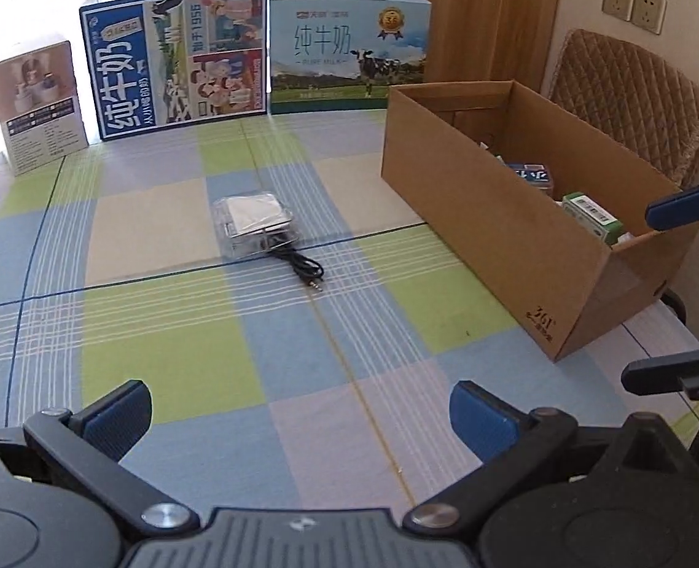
The depth of the spot at (161,411) is 315 millimetres.
The depth of the spot at (164,440) is 297 millimetres.
The depth of the spot at (209,254) is 451 millimetres.
The depth of the spot at (339,221) is 511 millimetres.
